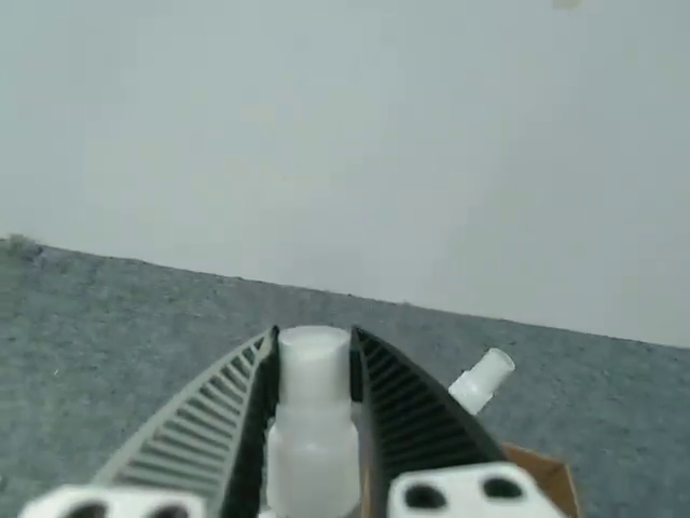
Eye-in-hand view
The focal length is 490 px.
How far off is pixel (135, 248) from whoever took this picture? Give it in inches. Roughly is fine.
23 in.
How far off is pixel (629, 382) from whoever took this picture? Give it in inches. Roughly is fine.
24 in.
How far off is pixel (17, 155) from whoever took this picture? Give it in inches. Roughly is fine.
20 in.
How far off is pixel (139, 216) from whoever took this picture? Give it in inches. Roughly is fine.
22 in.
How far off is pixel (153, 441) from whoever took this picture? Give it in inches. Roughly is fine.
3 in.
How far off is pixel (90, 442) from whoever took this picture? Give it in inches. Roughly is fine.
14 in.
